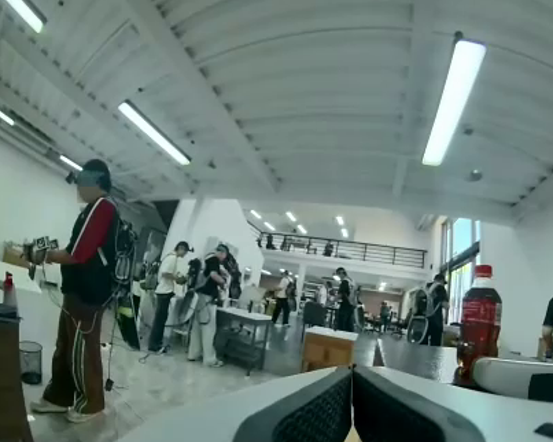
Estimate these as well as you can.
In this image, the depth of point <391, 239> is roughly 3.7 m.
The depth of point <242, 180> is 3.7 m.
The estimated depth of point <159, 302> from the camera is 2.6 m.
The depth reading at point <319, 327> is 2.6 m.
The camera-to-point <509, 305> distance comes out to 1.5 m.
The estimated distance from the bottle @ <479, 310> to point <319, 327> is 2.8 m.
